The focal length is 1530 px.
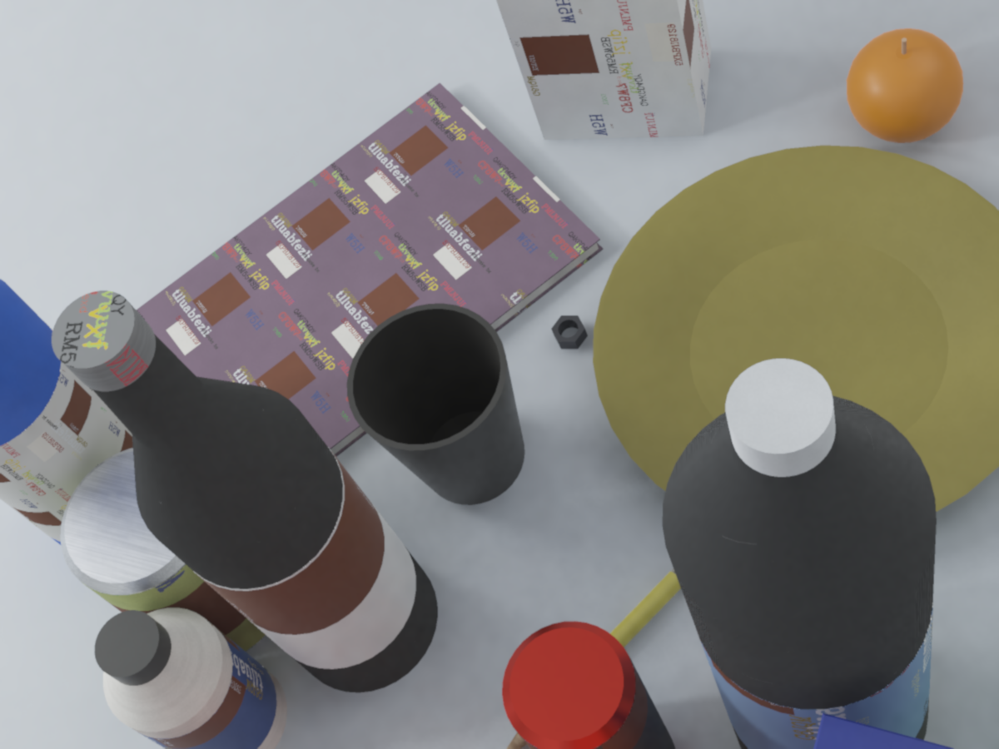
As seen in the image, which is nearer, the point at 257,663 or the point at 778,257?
the point at 257,663

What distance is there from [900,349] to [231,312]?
1.206 feet

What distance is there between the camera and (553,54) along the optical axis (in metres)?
0.815

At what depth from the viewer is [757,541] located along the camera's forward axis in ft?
1.513

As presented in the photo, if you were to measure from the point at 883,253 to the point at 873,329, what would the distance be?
0.150 feet

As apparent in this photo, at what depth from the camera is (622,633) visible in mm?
728

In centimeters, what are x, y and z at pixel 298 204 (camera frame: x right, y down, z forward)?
(-11.7, -9.9, 89.2)

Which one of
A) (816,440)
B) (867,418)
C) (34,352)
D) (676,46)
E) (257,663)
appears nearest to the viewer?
(816,440)

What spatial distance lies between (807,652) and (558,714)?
0.132 meters

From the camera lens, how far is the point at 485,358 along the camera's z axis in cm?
75.6

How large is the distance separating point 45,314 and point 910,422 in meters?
0.502

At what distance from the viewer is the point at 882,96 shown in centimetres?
79.1

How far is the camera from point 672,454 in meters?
0.758

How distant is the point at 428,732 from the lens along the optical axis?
737 mm

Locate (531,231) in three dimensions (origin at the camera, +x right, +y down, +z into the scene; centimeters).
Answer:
(1.8, -7.9, 84.5)

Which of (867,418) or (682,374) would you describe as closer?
(867,418)

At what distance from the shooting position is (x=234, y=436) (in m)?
0.573
